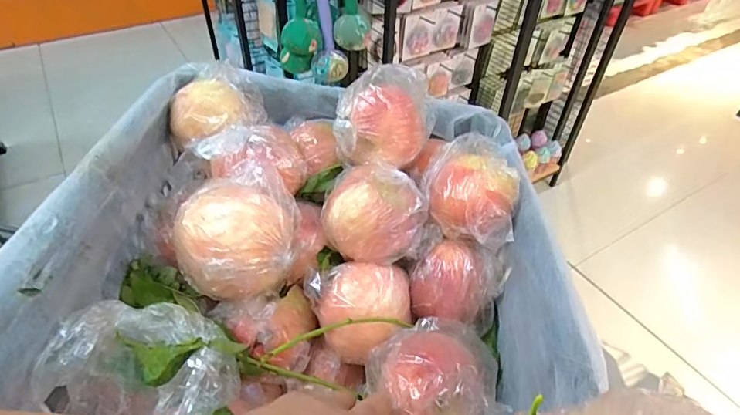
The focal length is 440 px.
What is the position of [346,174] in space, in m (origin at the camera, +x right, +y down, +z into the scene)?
(-0.021, -0.029, 0.392)

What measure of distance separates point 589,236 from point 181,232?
76.02 inches

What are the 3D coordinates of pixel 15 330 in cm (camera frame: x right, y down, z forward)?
(-19.4, 6.7, 24.0)

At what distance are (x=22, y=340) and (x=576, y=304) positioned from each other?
333mm

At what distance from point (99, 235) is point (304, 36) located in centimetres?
75.1

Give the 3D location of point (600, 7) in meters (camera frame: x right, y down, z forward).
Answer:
(0.884, -0.768, 1.682)

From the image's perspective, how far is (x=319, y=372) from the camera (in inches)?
14.56

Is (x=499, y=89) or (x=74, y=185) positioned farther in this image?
(x=499, y=89)

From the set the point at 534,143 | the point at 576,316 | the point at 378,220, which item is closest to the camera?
the point at 576,316

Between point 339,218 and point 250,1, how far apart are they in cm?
147.2

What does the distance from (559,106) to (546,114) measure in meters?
0.073

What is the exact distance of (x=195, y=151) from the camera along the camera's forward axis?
365mm

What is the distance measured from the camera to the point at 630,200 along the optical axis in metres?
2.127

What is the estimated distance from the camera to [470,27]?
4.385ft

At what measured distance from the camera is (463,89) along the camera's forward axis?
1566 mm

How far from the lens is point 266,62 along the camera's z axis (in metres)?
1.643

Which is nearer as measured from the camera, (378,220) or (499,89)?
(378,220)

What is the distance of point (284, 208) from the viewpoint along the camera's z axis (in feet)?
1.085

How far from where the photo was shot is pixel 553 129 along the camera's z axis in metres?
2.049

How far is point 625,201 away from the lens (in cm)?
213.0

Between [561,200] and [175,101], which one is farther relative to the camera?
[561,200]

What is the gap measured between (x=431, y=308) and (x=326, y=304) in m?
0.089

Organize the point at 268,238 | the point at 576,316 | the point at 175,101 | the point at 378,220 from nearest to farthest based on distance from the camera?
1. the point at 576,316
2. the point at 268,238
3. the point at 378,220
4. the point at 175,101
